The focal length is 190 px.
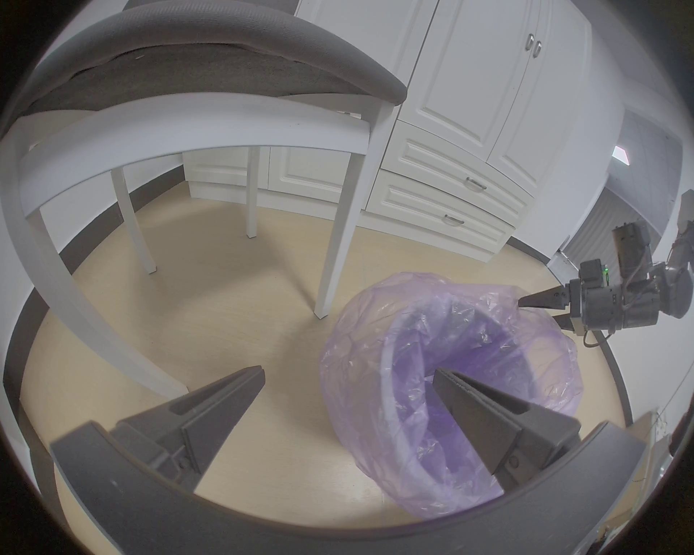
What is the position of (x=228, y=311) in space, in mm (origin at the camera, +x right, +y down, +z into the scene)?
(-265, 75, 378)

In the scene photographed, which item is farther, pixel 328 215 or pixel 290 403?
pixel 328 215

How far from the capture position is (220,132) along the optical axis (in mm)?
88

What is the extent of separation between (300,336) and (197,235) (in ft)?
1.640

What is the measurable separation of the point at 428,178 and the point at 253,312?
0.739 meters

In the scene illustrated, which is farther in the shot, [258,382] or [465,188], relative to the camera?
[465,188]

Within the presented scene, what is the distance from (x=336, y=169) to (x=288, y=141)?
1.885 feet

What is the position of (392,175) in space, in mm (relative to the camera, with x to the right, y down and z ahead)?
(171, -385, 637)

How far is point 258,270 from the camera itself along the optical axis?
1.596 feet

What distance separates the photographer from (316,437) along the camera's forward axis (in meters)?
0.257

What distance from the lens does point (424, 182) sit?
642 millimetres

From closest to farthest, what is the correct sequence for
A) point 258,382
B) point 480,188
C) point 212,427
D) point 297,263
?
point 212,427 → point 258,382 → point 297,263 → point 480,188

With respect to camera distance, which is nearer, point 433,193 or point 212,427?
point 212,427

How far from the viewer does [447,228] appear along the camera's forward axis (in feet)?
2.585

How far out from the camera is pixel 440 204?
0.707m

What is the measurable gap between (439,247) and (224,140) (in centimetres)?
96.6

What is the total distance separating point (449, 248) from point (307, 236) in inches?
27.64

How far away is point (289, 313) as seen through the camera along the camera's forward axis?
1.384 ft

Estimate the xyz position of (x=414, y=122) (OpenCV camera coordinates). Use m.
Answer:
(0.231, -0.524, 0.494)

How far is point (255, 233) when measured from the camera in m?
0.576

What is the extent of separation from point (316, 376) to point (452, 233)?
0.838 m

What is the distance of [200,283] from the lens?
403 millimetres

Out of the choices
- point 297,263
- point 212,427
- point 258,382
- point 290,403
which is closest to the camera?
point 212,427
